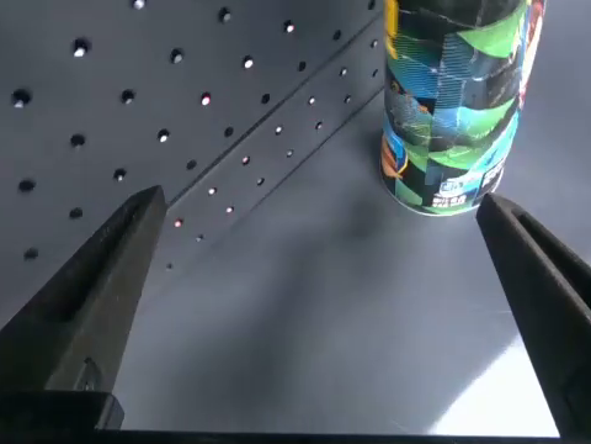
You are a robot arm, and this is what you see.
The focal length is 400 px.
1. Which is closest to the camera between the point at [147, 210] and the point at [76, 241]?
the point at [147, 210]
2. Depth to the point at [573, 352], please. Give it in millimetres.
~84 mm
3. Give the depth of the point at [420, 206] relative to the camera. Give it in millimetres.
~225 mm
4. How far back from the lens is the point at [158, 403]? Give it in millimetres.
~216 mm
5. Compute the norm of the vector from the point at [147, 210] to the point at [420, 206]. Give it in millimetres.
~158 mm
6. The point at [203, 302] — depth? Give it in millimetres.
~234 mm
